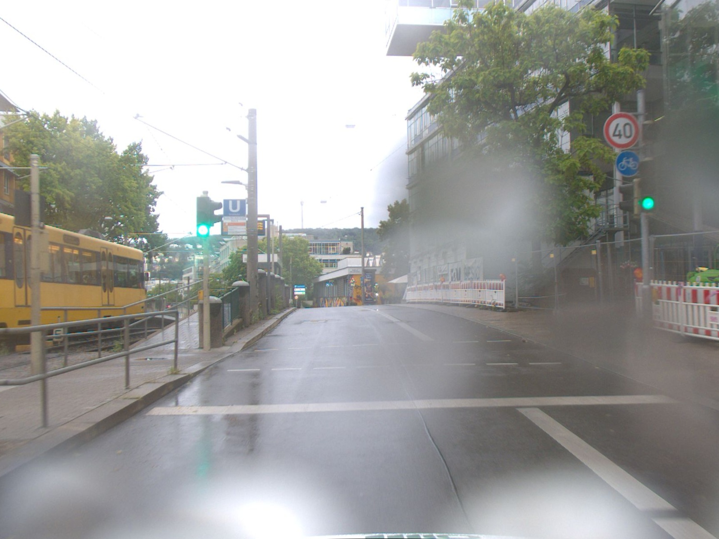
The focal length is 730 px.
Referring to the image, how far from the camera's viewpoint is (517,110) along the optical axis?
3097 centimetres

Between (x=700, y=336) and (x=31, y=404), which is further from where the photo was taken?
(x=700, y=336)

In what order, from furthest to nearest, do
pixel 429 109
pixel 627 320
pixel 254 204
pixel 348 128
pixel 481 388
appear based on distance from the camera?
1. pixel 348 128
2. pixel 429 109
3. pixel 254 204
4. pixel 627 320
5. pixel 481 388

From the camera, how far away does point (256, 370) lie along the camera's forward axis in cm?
1170

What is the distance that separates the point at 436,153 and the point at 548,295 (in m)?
41.0

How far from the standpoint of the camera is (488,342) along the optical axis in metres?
14.9

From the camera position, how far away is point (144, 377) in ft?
34.8

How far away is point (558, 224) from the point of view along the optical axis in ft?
84.3

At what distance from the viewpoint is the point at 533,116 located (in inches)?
1110

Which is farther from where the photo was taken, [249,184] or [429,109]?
[429,109]

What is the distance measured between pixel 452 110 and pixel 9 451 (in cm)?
2490

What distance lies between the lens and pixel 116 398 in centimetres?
843

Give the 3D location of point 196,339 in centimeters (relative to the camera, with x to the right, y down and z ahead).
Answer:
(-385, 157, 1728)

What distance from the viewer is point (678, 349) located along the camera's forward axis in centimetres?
1249

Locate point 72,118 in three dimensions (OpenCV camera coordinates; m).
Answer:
(-28.92, -14.50, 74.21)

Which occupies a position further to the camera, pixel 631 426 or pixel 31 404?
pixel 31 404

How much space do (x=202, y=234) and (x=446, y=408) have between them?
8.64 m

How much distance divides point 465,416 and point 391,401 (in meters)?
1.14

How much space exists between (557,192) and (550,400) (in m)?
19.5

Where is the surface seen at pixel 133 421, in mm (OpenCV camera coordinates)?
(-2369, 1521, 7726)

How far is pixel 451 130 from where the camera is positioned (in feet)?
94.2

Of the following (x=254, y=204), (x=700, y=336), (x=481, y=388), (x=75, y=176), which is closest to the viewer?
(x=481, y=388)

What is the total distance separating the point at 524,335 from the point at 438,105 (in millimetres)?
13771
